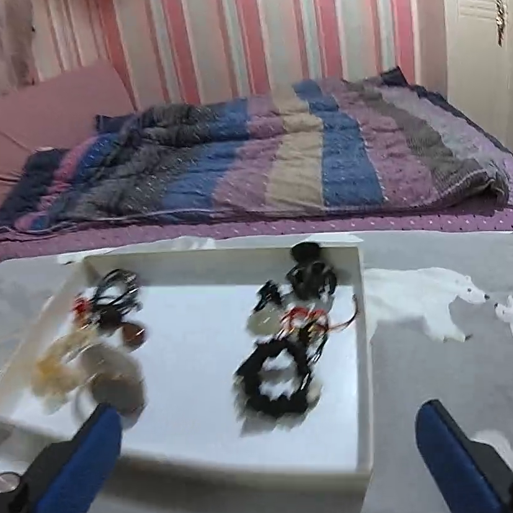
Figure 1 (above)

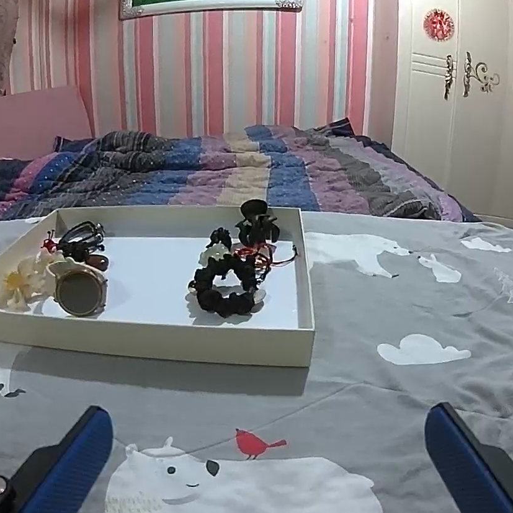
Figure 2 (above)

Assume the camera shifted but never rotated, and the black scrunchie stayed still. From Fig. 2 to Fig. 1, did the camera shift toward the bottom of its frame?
no

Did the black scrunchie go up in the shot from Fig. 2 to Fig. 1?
no

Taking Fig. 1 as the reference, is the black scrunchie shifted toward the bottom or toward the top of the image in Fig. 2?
toward the top

